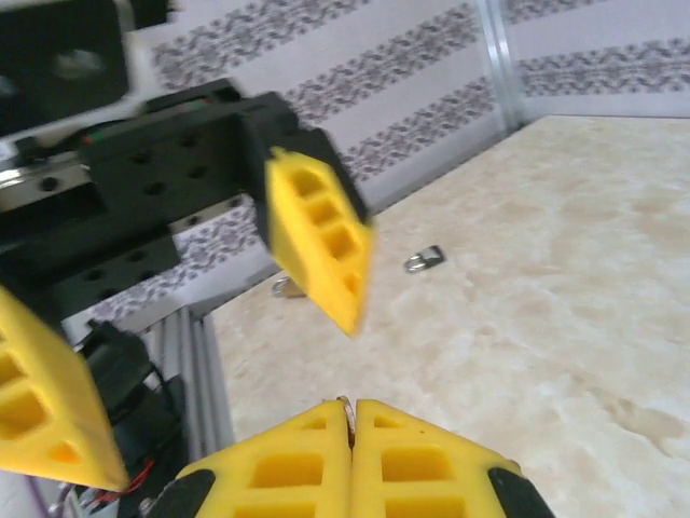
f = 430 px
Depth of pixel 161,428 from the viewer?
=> 0.433 m
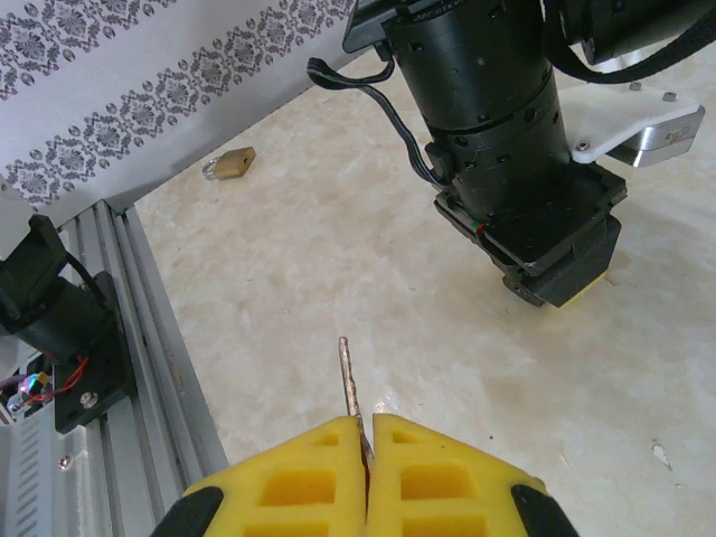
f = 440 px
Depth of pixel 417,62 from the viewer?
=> 0.161 m
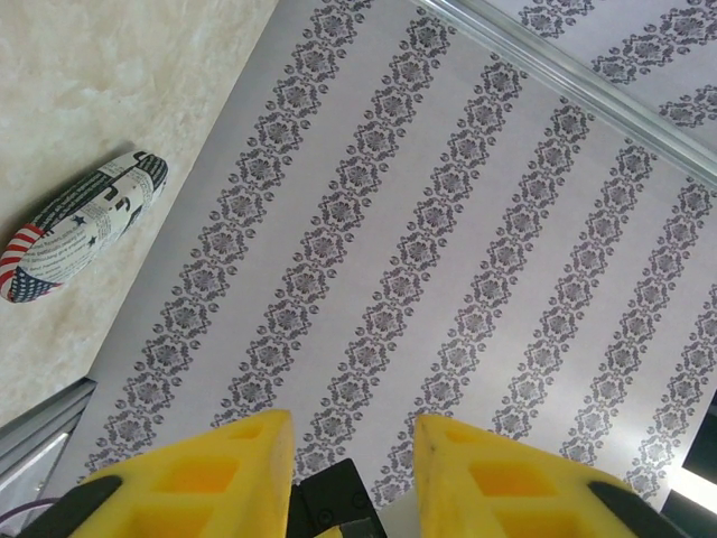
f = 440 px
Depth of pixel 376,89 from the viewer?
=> 0.661 m
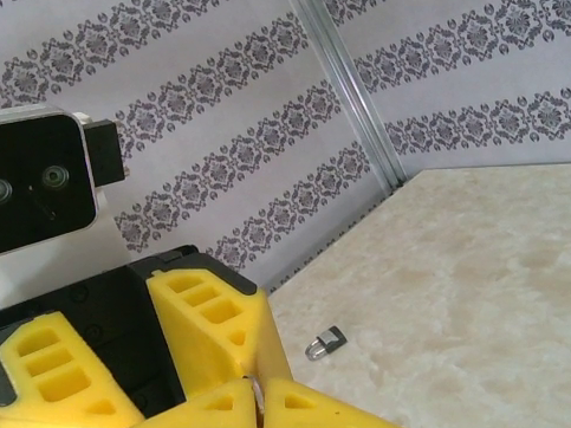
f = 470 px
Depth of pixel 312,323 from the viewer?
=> 0.628 m
